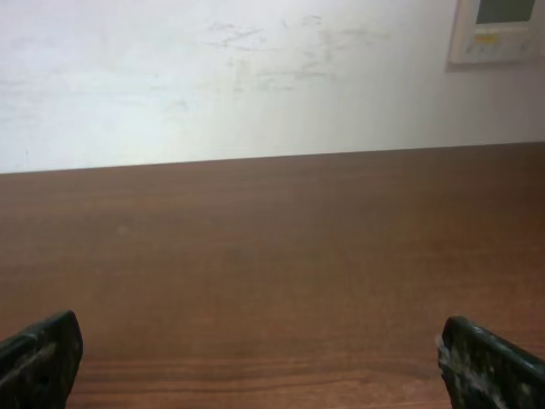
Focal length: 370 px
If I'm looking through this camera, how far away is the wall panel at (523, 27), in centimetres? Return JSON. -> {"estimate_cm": 55.2}
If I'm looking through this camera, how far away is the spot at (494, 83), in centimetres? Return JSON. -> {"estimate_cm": 59.8}
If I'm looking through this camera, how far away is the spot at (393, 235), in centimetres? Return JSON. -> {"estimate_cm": 42.3}
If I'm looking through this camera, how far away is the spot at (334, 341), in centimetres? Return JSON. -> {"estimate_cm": 29.9}
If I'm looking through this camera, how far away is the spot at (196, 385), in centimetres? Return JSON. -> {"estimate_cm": 26.7}
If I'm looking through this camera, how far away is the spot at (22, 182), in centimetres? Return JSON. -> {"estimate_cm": 57.6}
